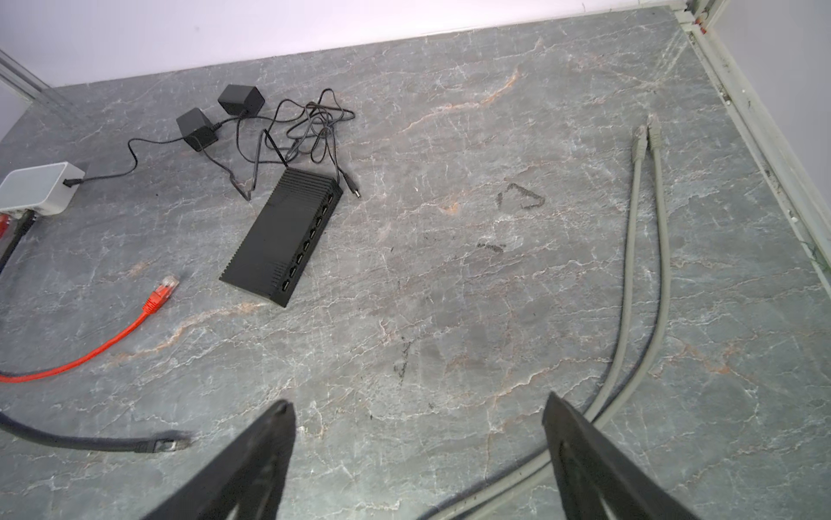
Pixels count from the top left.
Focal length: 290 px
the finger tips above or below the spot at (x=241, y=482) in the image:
above
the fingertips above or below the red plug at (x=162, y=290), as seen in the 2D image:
below
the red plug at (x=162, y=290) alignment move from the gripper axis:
277 mm to the left and 92 mm down
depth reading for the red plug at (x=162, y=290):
316 mm
